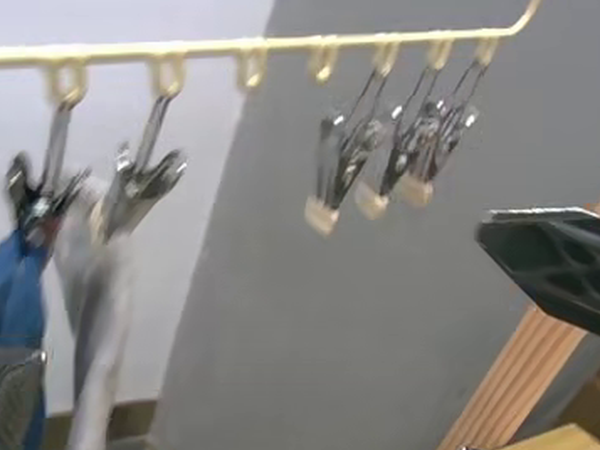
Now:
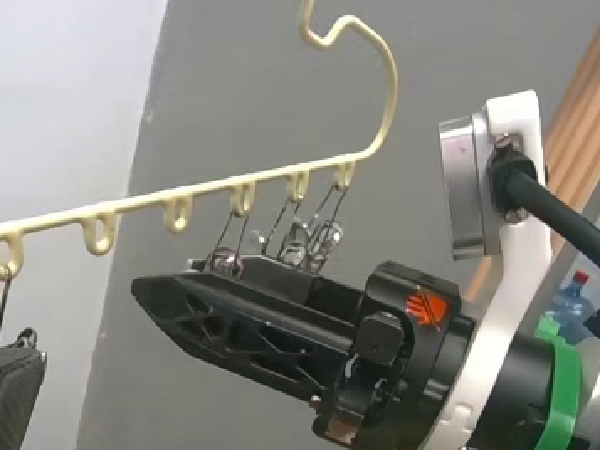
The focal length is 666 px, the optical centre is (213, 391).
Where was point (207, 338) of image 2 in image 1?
moved
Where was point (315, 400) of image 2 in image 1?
moved
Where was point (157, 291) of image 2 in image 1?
moved
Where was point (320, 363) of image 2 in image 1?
moved
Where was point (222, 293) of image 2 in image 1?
moved
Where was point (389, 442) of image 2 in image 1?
moved
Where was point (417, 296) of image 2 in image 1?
moved
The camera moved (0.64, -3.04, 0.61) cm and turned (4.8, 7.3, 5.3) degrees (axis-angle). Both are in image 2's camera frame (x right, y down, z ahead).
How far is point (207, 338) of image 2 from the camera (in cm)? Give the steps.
Same point in image 1: it moved, so can't triangulate
Estimated depth ≈ 20.8 cm
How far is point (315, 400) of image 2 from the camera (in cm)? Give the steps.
Same point in image 1: it moved, so can't triangulate
Estimated depth ≈ 20.6 cm
